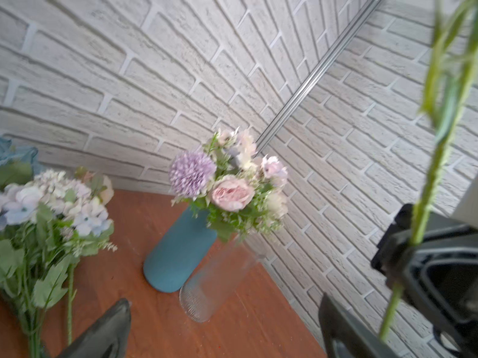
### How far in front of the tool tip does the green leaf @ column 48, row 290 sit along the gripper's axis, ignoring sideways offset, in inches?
Roughly 4.8 inches ahead of the tips.

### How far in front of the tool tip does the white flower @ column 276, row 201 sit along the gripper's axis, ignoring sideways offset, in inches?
Roughly 8.4 inches ahead of the tips.

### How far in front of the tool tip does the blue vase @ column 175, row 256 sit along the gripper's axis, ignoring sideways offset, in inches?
Roughly 9.4 inches ahead of the tips.

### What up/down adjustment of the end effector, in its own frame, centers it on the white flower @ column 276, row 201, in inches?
The gripper should go 2.8 inches down.

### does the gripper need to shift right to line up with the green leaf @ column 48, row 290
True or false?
false

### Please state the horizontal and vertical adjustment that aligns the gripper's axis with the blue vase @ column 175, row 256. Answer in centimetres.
In the gripper's frame, pointing the fingers straight at the blue vase @ column 175, row 256 calls for a shift of 9.4 centimetres left and 19.8 centimetres down.

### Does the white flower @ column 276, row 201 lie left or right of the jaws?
Right.

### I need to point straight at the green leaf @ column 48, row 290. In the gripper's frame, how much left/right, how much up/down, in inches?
The gripper should go 9.0 inches left and 5.5 inches down.

